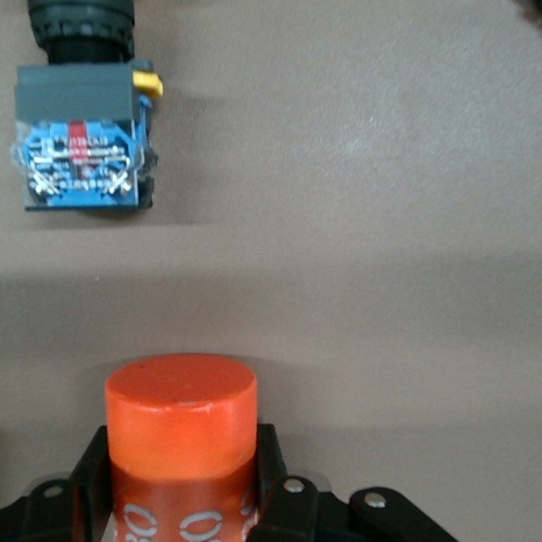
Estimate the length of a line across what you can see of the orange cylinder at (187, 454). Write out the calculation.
Real size ~ 4.2 cm
Edge pixels: (109, 454), (254, 454)
Size in pixels = 254 - 109 = 145 px
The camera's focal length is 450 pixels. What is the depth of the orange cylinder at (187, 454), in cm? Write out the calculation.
Depth = focal length * real size / size in pixels = 450 * 4.2 / 145 = 13.0 cm
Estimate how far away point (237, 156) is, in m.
0.149
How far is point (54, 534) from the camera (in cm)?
9.1
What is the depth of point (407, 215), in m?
0.150
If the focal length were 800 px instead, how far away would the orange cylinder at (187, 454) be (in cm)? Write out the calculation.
Depth = focal length * real size / size in pixels = 800 * 4.2 / 145 = 23.2 cm
